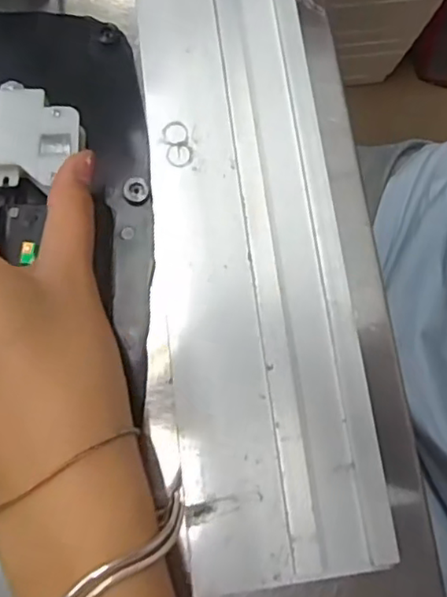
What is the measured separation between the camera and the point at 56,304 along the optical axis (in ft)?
0.687

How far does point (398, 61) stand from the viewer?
1.043 metres

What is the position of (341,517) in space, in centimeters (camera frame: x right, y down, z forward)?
(4.4, 7.8, 24.4)

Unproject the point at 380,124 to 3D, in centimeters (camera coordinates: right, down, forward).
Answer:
(29.3, -32.9, 111.2)

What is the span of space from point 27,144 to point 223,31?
10.5 centimetres

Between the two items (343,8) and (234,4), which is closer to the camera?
(234,4)

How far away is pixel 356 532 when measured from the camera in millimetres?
244

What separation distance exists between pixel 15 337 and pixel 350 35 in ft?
2.916

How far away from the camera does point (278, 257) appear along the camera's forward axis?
26.0 centimetres

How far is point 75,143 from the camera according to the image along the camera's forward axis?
255 mm

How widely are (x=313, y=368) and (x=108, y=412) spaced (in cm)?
8.8

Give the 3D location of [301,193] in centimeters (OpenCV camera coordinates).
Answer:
(3.4, -4.7, 26.2)

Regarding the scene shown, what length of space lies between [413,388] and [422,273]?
3.05 inches

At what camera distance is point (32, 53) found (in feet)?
0.951

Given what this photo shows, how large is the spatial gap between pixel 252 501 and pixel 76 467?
0.247 ft

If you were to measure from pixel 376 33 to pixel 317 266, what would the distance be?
812 millimetres

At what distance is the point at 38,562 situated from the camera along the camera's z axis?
196 mm

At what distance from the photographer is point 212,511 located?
242mm

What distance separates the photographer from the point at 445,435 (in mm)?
360
